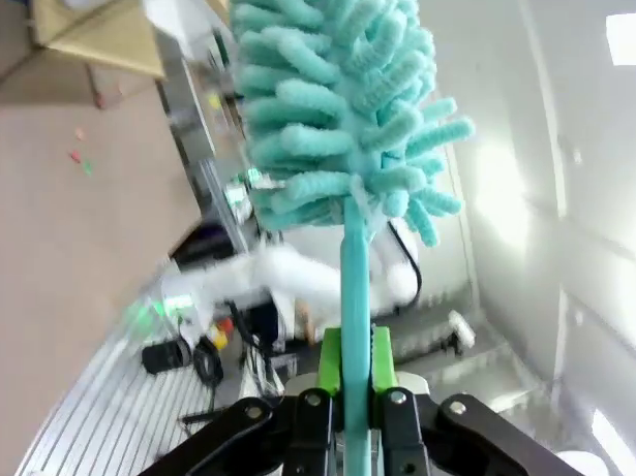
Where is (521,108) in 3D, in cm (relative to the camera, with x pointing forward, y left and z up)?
(209.2, -132.0, 84.9)

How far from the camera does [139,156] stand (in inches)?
31.78

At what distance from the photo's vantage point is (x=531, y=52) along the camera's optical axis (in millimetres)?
1755

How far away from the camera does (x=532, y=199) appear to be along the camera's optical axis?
92.91 inches

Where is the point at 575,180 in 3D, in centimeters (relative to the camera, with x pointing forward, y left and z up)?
(178.1, -147.5, 34.2)

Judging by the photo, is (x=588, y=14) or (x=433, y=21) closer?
(x=588, y=14)

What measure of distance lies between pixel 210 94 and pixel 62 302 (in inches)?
73.78

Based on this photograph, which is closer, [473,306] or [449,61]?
[449,61]

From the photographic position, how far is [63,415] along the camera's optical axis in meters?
0.484

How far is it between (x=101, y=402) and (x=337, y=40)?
752mm

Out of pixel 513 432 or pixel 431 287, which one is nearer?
pixel 513 432

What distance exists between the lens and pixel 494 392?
263.2 centimetres

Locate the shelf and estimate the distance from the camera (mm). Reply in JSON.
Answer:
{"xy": [94, 36], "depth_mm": 385}

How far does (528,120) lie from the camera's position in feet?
6.776

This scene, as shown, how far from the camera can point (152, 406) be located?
756mm

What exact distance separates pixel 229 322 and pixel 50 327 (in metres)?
0.835

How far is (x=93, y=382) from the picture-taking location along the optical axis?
0.599 m

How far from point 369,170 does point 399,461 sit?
0.086 metres
